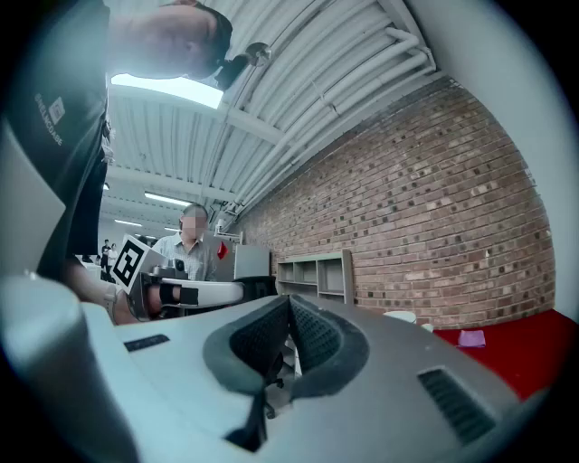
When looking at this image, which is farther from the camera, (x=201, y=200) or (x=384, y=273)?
(x=201, y=200)

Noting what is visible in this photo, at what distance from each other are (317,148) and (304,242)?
3.730ft

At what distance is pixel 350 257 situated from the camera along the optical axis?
1.036m

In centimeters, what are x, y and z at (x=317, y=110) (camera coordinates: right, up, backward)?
(25.5, 109.0, -101.6)

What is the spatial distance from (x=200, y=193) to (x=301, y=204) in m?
2.286

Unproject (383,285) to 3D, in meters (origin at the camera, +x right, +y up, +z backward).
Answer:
(0.654, -0.395, -0.806)

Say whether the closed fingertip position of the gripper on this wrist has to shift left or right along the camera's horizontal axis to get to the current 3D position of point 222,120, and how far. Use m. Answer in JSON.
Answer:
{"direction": "left", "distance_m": 0.711}

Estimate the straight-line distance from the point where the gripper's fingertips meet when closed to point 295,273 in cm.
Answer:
130.9

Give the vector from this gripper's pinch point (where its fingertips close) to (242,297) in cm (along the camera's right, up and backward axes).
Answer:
(-5.2, -3.3, -4.9)

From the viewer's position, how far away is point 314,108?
1.005 metres

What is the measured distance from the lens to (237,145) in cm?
176.1

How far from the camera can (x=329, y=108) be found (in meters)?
1.089

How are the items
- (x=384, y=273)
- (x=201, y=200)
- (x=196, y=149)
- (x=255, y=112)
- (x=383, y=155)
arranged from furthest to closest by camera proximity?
(x=201, y=200) → (x=196, y=149) → (x=255, y=112) → (x=383, y=155) → (x=384, y=273)

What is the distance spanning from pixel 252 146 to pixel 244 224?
1817 millimetres

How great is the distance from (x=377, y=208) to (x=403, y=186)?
9.86 inches

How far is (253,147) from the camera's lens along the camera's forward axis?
1832mm

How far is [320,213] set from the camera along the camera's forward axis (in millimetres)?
1385

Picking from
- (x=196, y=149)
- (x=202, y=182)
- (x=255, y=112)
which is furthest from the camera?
(x=202, y=182)

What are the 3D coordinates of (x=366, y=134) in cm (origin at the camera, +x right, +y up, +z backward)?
(73.4, 89.9, -104.2)

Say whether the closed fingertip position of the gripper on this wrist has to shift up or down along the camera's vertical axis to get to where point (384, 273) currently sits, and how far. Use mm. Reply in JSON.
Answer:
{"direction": "down", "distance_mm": 259}

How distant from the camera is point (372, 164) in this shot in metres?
0.991

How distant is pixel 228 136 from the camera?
5.211 feet

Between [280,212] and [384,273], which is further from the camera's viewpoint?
[280,212]

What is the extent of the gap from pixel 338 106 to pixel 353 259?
138.3 cm

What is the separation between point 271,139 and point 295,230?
1.166 meters

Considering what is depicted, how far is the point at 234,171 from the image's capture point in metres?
2.307

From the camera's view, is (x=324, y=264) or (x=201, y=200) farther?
(x=201, y=200)
